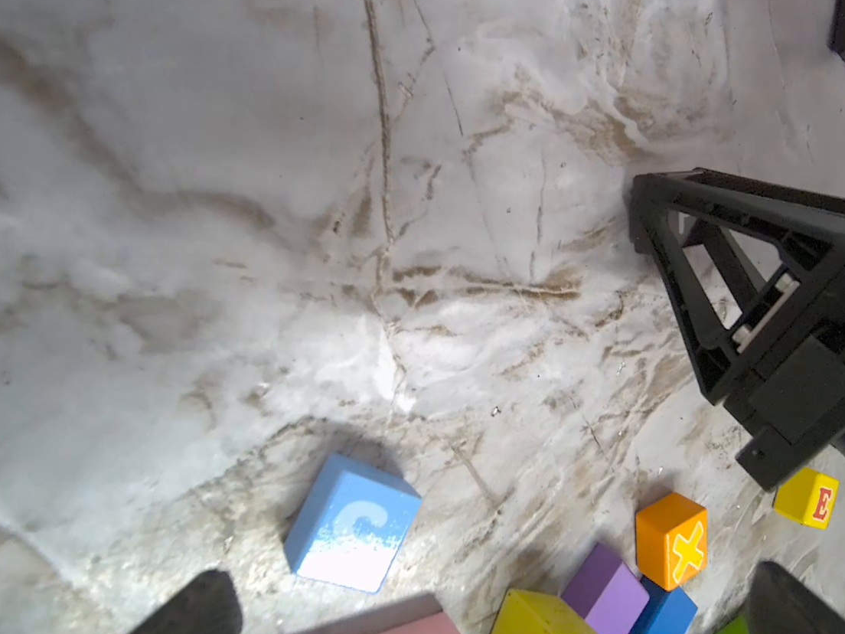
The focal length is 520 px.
The width of the block at <349, 533> is 1.3 in.
From the lens, the block at <349, 533> is about 6.0 in away.
